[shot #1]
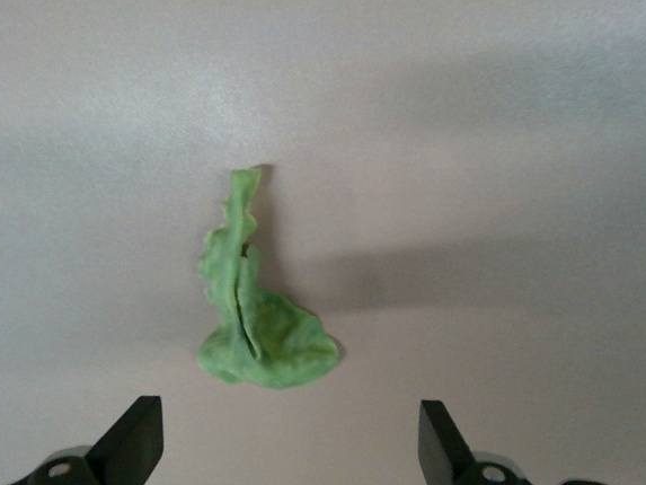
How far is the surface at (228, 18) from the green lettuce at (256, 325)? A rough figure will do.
Approx. 155 mm.
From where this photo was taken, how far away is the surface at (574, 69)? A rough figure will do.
Approx. 208 mm.
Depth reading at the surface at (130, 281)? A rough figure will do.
Approx. 262 mm.
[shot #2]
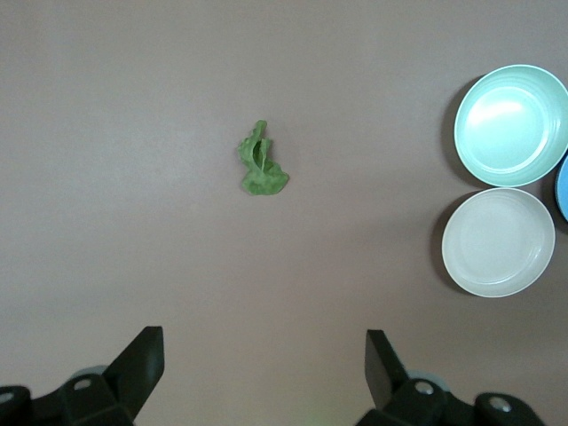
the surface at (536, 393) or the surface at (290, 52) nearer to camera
The surface at (290, 52).
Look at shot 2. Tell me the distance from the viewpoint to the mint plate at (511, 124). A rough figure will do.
Approx. 583 mm.
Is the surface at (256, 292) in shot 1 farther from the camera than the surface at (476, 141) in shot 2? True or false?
False.
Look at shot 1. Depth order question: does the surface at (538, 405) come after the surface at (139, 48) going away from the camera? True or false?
True.
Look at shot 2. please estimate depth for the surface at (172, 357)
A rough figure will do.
Approx. 657 mm.
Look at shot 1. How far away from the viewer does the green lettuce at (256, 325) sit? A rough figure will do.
Approx. 231 mm.
